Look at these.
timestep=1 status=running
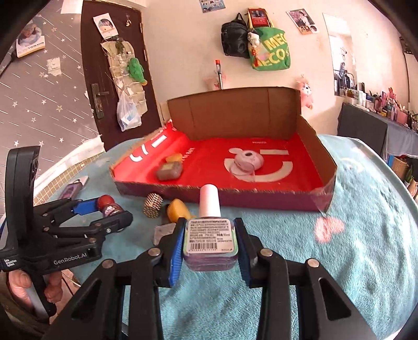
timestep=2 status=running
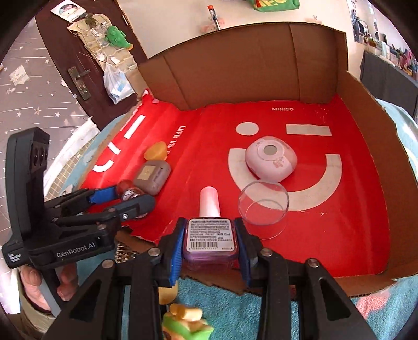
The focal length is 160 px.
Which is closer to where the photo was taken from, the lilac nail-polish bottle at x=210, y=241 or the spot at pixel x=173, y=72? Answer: the lilac nail-polish bottle at x=210, y=241
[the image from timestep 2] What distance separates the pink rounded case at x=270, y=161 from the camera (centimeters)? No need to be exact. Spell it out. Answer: fourteen centimetres
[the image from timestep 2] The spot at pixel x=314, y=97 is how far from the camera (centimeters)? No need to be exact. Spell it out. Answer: nineteen centimetres
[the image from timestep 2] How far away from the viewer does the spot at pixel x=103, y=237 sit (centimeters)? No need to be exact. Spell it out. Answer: nine centimetres
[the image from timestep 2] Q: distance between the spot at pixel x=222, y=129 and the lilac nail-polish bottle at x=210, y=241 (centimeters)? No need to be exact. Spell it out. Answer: eighteen centimetres
